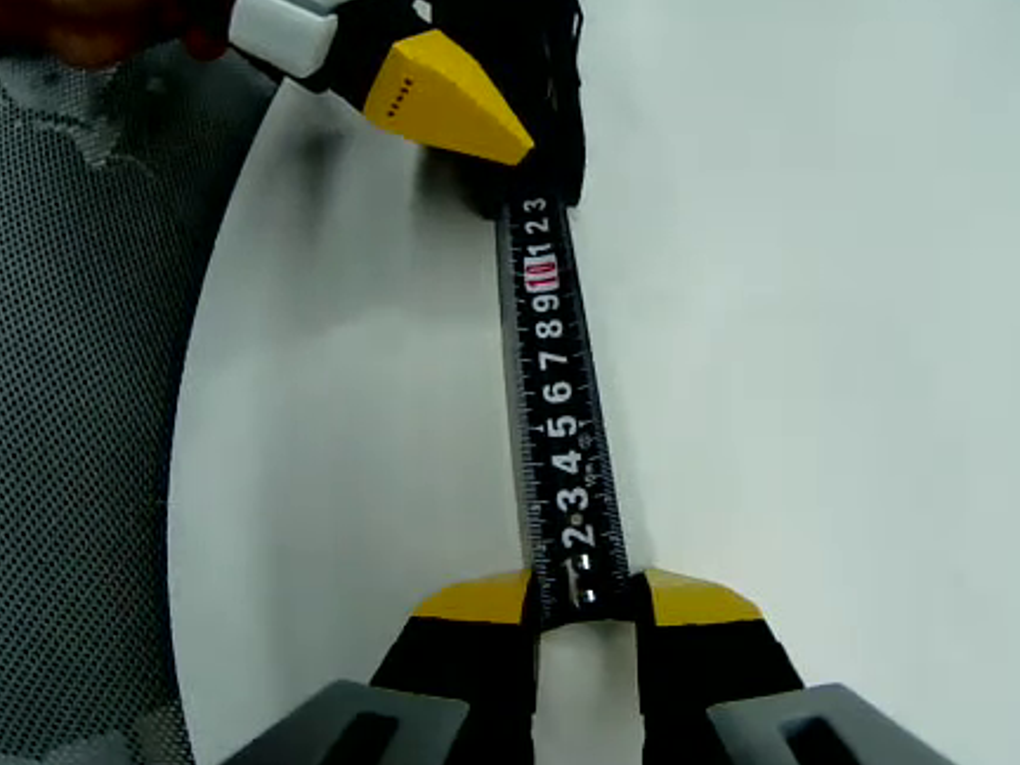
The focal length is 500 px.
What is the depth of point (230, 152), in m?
0.225
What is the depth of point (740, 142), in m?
0.193
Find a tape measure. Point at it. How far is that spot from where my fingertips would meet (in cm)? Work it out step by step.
Where the fingertips would meet: at (587, 566), depth: about 12.5 cm
Tape measure: at (563, 463), depth: about 12.5 cm
Forward = object depth - fingertip depth = 12.5 - 12.5 = 0.0 cm
Right of the fingertips: about -0.7 cm
Down from the fingertips: about -3.0 cm
Total distance = sqrt(forward^2 + right^2 + down^2) = sqrt(0.0^2 + (-0.7)^2 + (-3.0)^2) = 3.1 cm
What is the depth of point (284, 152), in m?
0.220
